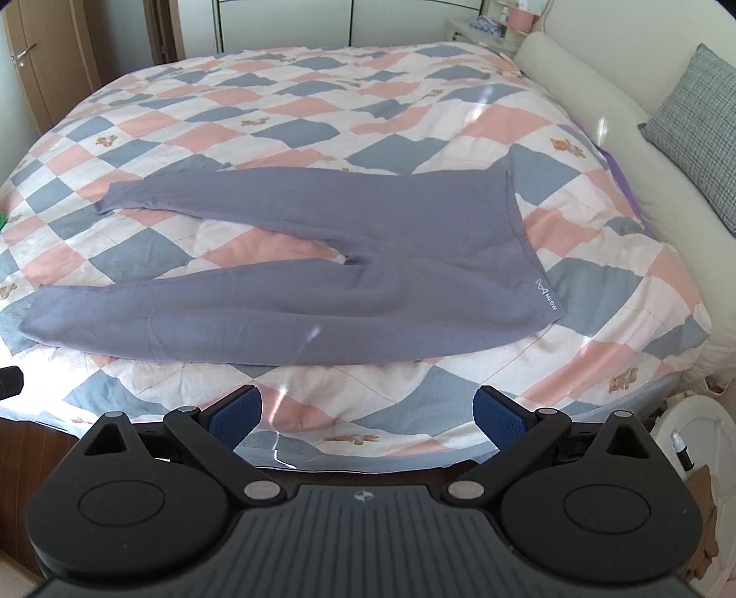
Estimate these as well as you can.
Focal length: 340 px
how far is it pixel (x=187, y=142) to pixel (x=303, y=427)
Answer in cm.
72.3 cm
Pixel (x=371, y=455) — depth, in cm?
50.7 cm
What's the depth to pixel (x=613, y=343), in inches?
15.3 in
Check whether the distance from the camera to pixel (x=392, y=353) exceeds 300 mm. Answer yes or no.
yes
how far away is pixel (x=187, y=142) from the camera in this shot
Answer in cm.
69.4 cm
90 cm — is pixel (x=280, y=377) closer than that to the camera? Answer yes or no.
yes
